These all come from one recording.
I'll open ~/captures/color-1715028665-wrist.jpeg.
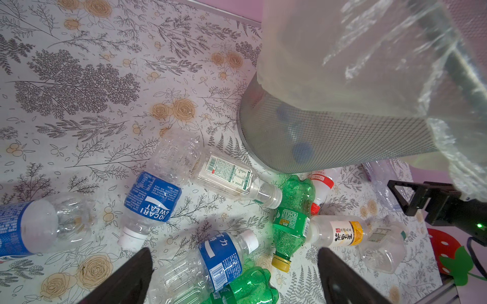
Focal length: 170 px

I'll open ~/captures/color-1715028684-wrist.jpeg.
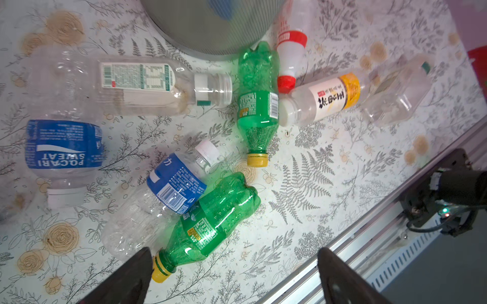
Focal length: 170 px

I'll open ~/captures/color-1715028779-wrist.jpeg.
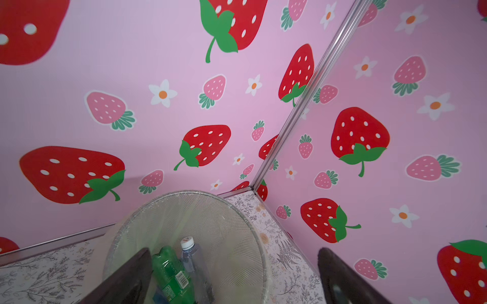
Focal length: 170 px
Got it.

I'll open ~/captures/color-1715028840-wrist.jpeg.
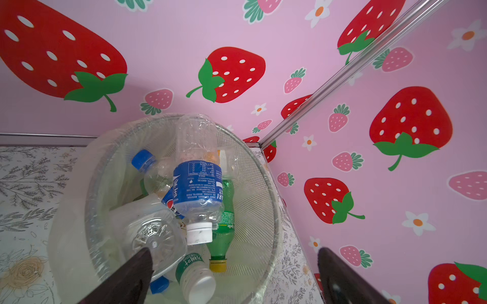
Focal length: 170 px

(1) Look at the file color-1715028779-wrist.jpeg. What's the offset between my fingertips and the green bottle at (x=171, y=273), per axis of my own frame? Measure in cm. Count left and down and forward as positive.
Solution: [15.1, 31.6, 18.8]
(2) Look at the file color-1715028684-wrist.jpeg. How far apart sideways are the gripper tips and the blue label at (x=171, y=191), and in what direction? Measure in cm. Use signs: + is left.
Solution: 7.2
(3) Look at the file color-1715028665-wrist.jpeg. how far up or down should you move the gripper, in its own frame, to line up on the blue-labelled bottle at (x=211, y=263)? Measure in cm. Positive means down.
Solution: 13.4
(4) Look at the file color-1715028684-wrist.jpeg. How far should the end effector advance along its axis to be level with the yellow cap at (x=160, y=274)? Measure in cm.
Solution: 6.7
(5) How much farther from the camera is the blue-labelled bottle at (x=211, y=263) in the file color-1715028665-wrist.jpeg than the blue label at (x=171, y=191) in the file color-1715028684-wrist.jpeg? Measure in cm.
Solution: 3.8
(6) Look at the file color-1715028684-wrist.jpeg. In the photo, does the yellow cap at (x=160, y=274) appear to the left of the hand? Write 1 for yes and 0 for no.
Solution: 1
